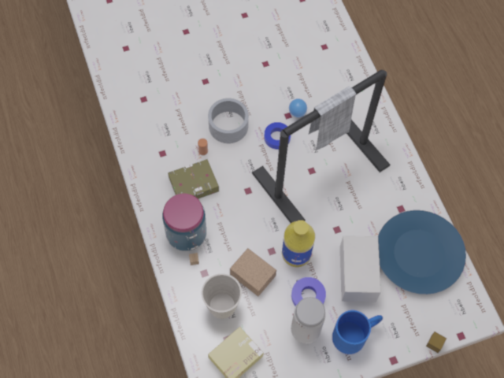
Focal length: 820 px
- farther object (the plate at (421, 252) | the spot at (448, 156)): the spot at (448, 156)
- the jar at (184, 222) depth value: 165 cm
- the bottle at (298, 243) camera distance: 164 cm
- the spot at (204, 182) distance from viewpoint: 179 cm
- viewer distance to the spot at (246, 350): 163 cm
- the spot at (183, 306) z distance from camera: 169 cm
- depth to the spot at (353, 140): 186 cm
